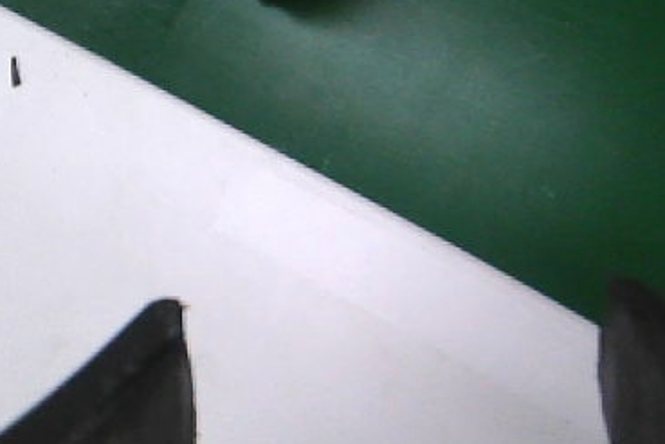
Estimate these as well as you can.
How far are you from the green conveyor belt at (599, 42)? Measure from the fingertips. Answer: 17.4 cm
